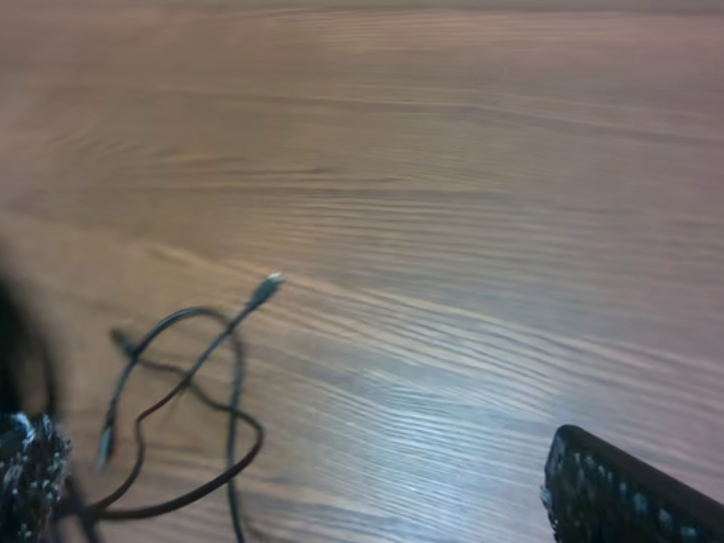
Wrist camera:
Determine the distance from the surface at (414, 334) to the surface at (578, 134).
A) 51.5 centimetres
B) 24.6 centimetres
B
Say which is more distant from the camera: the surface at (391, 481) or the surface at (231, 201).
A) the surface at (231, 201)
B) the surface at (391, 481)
A
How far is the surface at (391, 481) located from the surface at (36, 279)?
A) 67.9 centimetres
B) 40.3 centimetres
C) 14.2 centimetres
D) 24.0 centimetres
B
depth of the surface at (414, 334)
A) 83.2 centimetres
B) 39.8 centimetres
B
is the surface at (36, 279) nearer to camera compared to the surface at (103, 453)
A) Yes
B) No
B
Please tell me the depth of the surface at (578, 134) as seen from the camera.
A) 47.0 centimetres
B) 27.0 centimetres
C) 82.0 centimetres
A
